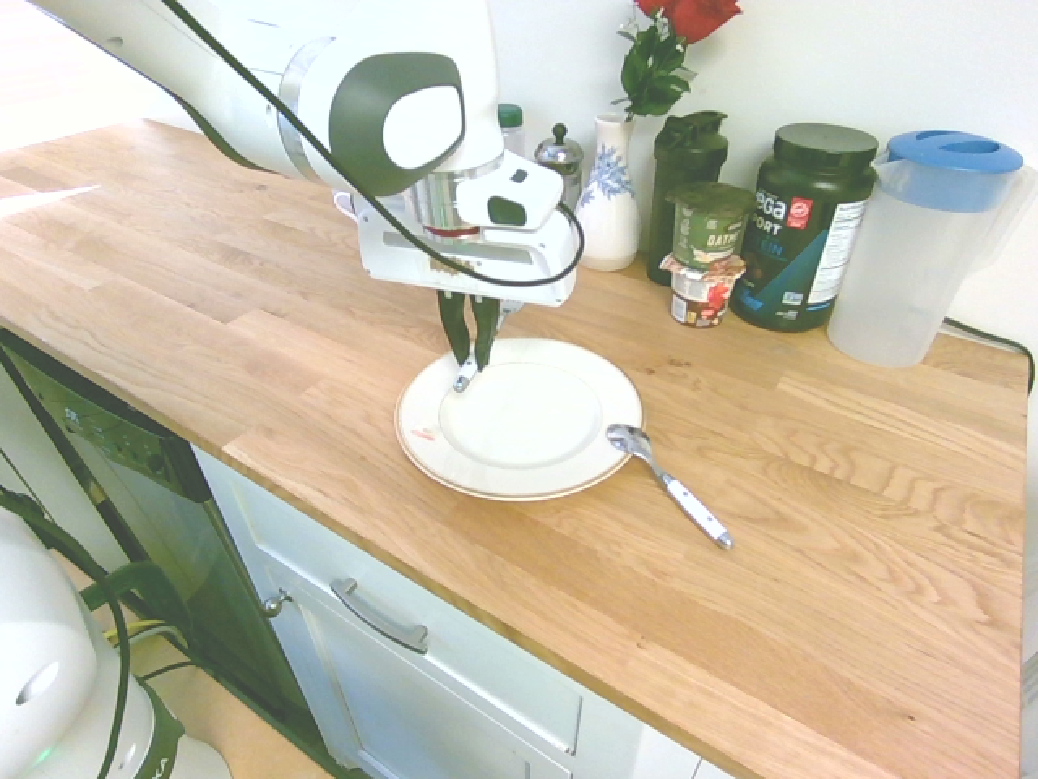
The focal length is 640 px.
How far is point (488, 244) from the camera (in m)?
0.538
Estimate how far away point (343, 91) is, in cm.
36.9
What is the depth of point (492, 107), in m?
0.474
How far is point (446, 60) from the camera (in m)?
0.408
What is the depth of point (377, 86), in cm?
37.2
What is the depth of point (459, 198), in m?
0.490
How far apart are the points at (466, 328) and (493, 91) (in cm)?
22.2
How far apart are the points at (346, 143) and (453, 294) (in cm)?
22.5
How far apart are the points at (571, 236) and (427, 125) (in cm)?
17.3
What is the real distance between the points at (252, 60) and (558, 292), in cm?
27.4
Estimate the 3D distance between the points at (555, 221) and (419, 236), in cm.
12.3
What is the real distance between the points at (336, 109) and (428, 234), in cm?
18.6
